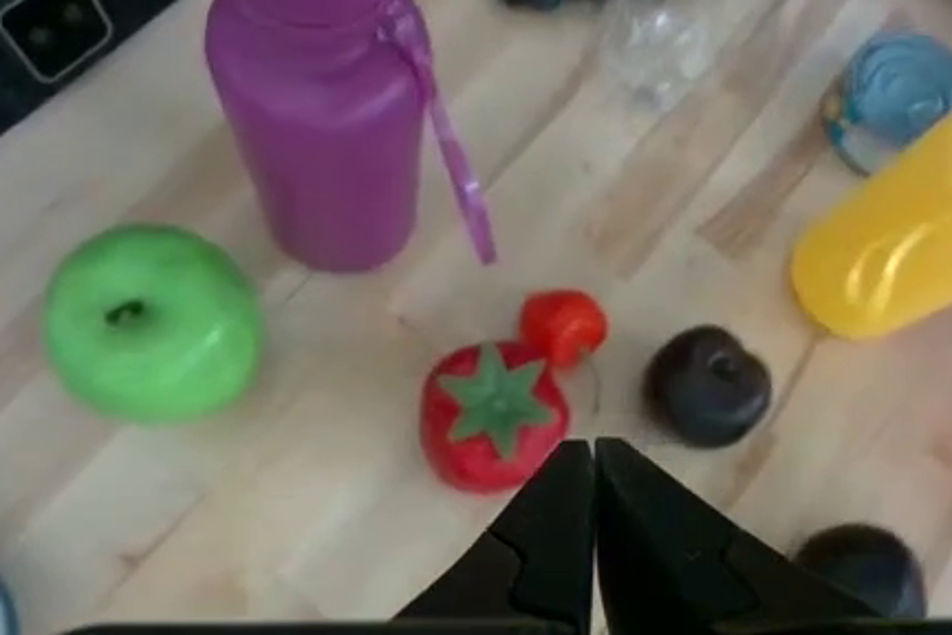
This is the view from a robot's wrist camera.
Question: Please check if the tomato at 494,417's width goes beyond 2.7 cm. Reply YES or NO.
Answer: YES.

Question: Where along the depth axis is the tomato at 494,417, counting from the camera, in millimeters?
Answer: Depth: 284 mm.

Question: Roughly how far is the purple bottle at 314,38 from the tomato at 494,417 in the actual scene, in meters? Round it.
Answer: Best guess: 0.15 m.

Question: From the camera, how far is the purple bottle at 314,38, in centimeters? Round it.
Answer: 21 cm from the camera.

